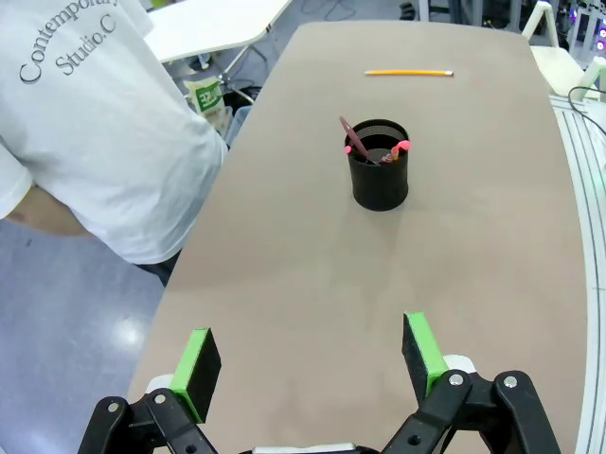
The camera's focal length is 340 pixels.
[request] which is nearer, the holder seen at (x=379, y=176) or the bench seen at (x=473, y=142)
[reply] holder
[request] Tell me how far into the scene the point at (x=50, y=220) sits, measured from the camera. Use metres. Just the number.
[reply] 0.510
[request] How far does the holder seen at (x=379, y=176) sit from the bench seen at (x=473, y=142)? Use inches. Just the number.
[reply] 8.7
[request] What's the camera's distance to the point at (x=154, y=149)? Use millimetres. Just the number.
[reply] 559
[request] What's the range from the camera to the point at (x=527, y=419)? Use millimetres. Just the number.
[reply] 70
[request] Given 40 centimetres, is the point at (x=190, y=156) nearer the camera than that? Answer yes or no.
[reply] no
